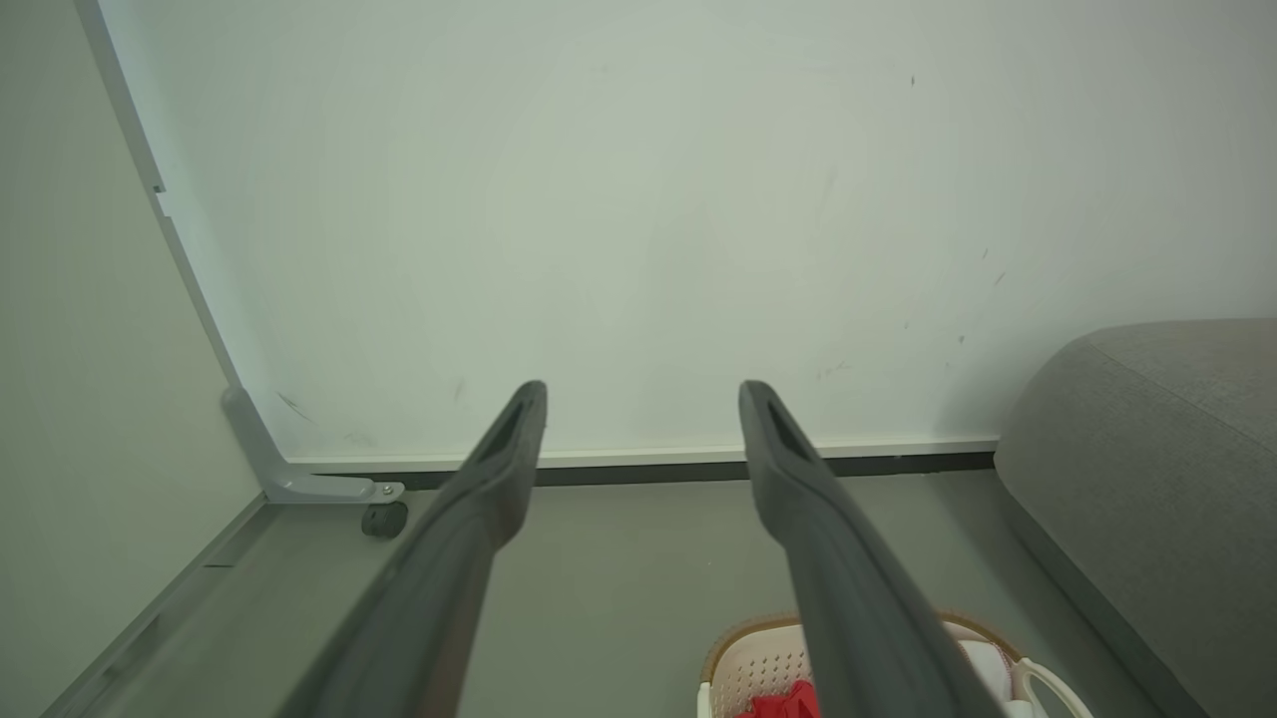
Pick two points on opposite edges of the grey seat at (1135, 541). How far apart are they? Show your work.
Physical size ≈ 38.4 cm
Edge pixels: (1135, 325), (1135, 677)
Size in the image = 677 - 325 = 352 px
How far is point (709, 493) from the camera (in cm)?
77.3
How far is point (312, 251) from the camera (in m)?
0.600
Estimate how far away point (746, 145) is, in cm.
56.3
